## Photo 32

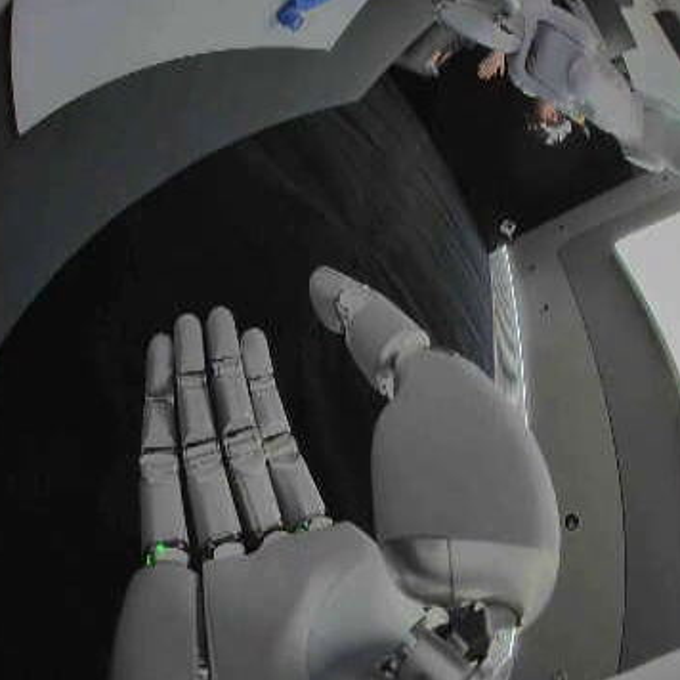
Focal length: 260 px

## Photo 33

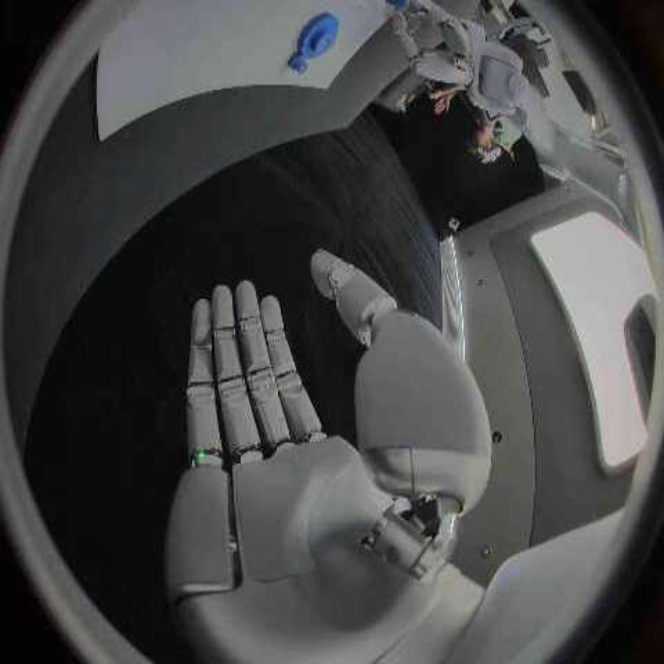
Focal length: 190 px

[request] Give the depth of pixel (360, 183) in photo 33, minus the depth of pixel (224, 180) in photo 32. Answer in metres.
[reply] 0.49m
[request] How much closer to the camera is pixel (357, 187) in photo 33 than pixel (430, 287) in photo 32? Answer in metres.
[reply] 0.32m
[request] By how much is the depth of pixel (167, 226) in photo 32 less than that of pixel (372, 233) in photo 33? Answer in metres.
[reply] 0.64m
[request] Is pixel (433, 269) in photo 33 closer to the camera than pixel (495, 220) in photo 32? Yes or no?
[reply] Yes
